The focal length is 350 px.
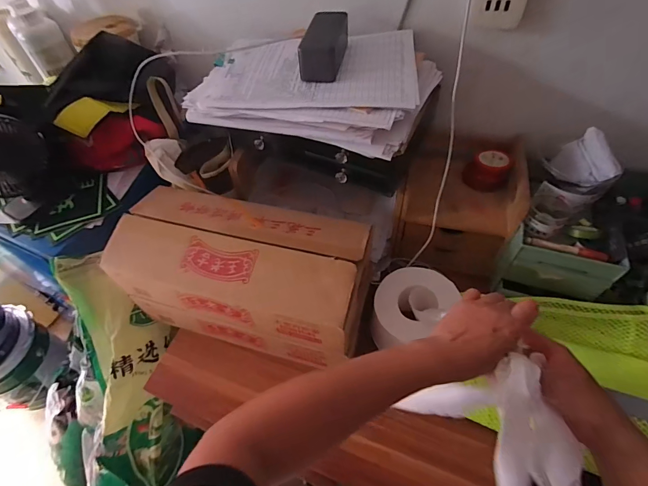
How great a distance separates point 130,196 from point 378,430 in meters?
0.623

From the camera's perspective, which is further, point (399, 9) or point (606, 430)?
point (399, 9)

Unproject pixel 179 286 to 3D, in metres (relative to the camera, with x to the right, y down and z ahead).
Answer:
(-0.218, 0.064, 0.516)

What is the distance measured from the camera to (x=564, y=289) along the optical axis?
1.896 feet

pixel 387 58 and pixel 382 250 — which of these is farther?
pixel 382 250

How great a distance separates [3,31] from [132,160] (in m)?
0.547

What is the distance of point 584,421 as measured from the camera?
34.7cm

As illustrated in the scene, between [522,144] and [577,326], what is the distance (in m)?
0.312

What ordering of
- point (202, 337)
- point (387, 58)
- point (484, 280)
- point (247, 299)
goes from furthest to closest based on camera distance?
point (484, 280) > point (202, 337) > point (387, 58) > point (247, 299)

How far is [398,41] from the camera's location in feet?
1.857

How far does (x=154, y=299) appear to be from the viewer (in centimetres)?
57.7

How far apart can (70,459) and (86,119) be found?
947 millimetres

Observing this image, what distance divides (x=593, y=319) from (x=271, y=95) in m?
0.610

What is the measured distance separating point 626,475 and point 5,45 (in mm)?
1398

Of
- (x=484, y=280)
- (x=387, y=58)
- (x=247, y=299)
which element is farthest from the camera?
(x=484, y=280)

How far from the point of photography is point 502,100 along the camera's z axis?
0.596 metres

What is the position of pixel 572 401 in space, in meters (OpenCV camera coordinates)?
(0.238, 0.152, 0.352)

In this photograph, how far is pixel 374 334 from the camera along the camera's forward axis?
634 mm

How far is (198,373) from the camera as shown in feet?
1.984

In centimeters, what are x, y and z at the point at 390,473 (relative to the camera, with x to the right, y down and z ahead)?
(9.6, 33.6, 51.8)

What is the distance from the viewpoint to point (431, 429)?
54.4 centimetres

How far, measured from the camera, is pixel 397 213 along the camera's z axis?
613mm

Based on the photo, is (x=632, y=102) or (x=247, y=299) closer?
(x=247, y=299)
